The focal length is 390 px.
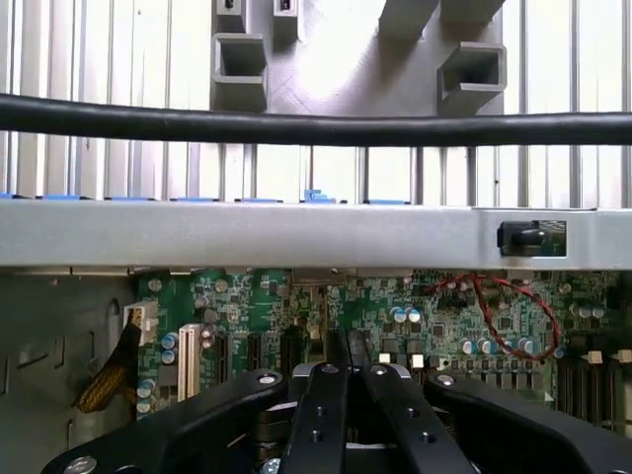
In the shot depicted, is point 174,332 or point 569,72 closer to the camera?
point 174,332

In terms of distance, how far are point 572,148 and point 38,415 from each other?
363mm

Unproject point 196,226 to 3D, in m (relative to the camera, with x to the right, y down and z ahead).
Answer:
(-0.030, -0.004, 0.097)

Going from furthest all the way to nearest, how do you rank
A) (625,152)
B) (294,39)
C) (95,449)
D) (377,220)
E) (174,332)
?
(625,152) > (294,39) > (174,332) > (377,220) > (95,449)

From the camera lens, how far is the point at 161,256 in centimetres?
9.7

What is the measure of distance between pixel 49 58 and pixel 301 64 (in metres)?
0.171

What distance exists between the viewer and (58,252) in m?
0.095

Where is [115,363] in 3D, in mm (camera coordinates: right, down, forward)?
(-94, 58, 182)

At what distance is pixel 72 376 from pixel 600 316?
1.027 ft

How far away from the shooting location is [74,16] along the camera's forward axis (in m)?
0.262

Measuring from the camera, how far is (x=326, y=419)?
0.086 metres

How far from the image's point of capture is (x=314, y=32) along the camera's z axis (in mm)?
268

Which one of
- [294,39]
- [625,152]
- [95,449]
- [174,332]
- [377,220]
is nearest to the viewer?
[95,449]

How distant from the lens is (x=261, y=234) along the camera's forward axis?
98 mm

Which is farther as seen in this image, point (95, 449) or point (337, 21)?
point (337, 21)

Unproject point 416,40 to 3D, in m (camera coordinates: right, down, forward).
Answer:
(0.072, -0.142, 0.274)

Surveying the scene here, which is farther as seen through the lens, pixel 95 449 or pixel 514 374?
pixel 514 374

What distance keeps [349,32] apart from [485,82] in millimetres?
99

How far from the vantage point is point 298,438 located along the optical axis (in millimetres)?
78

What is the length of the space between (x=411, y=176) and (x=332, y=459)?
0.234m

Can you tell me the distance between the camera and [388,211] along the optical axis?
10.1cm

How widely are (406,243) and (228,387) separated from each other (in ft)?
0.198

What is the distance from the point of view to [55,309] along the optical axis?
17.3 centimetres
